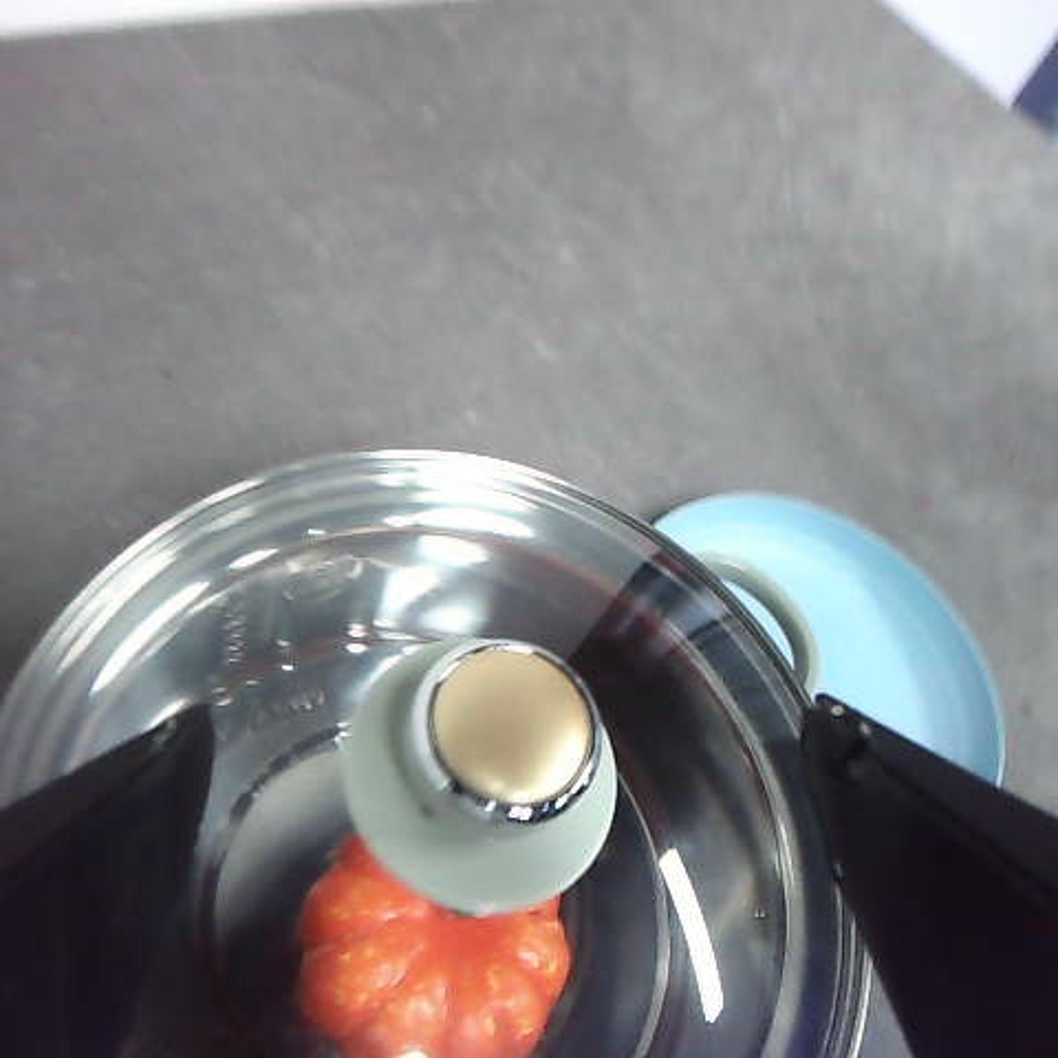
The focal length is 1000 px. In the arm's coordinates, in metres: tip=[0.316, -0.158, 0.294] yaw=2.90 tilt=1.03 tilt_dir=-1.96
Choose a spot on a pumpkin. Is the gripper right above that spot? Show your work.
Pumpkin: at (430, 970)
Where the gripper would land: (372, 1004)
Gap right in the picture ≈ 0.015 m
Gap up in the picture ≈ 0.008 m
Picture right, in the arm's axes = (cos(yaw), sin(yaw)) = (cos(2.90), sin(2.90)) = (-0.971, 0.239)
Picture up, in the arm's axes = (-sin(yaw), cos(yaw)) = (-0.239, -0.971)
Move = gap right · picture right + gap up · picture up = 0.015 · (-0.971, 0.239) + 0.008 · (-0.239, -0.971) = (-0.016, -0.004) m
Target = tip + move = (0.316, -0.158) + (-0.016, -0.004) = (0.300, -0.162) m
Length of the move = √((-0.016)² + (-0.004)²) = 0.016 m
Lined up (within 0.02 m)? 0.016 < 0.02, so yes
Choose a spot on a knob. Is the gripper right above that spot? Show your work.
Knob: at (483, 772)
Where the gripper would land: (372, 1004)
Gap right in the picture ≈ 0.014 m
Gap up in the picture ≈ 0.032 m
Picture right, in the arm's axes = (cos(yaw), sin(yaw)) = (cos(2.90), sin(2.90)) = (-0.971, 0.239)
Picture up, in the arm's axes = (-sin(yaw), cos(yaw)) = (-0.239, -0.971)
Move = gap right · picture right + gap up · picture up = 0.014 · (-0.971, 0.239) + 0.032 · (-0.239, -0.971) = (-0.021, -0.028) m
Target = tip + move = (0.316, -0.158) + (-0.021, -0.028) = (0.295, -0.186) m
Length of the move = √((-0.021)² + (-0.028)²) = 0.035 m
Lined up (within 0.02 m)? 0.035 ≥ 0.02, so no
